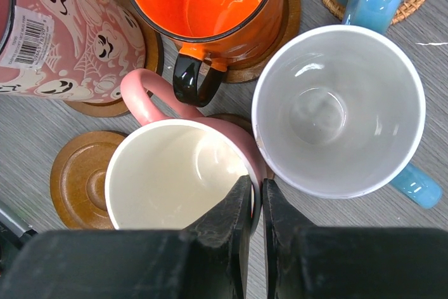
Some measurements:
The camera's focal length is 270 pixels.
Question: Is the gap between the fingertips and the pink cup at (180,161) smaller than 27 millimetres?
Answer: No

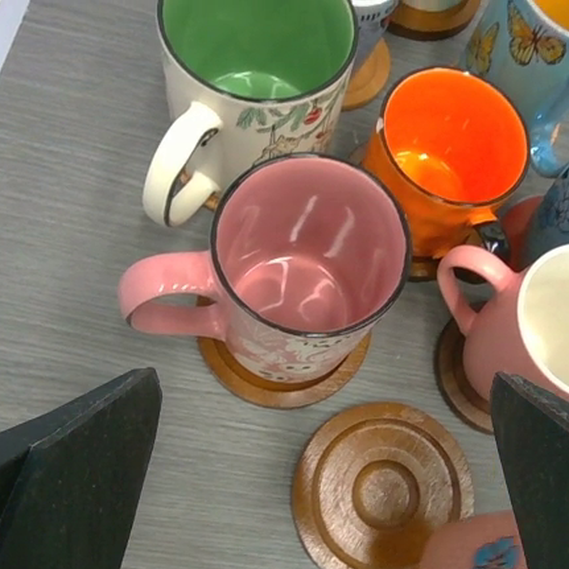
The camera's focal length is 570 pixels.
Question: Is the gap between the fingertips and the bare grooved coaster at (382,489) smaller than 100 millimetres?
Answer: No

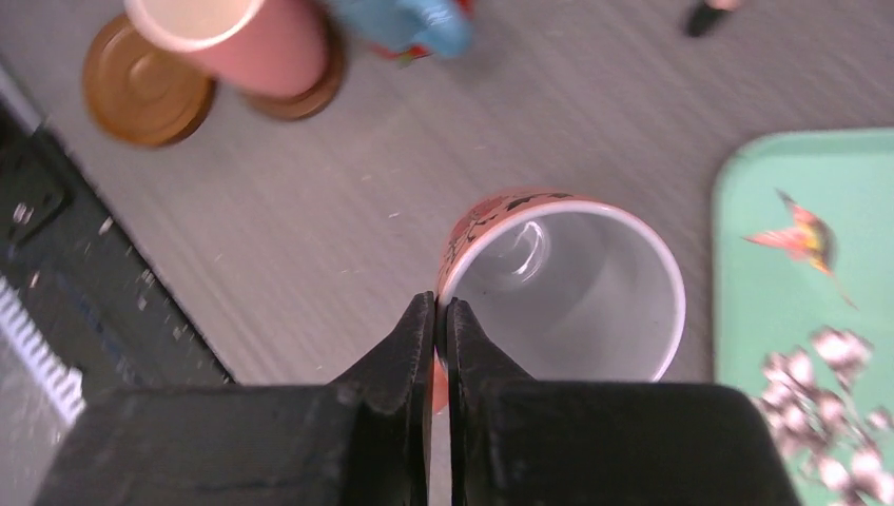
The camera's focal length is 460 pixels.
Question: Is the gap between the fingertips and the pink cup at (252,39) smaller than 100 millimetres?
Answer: No

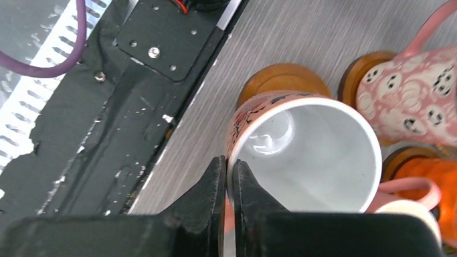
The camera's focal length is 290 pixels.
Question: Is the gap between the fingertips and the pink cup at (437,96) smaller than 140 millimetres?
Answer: No

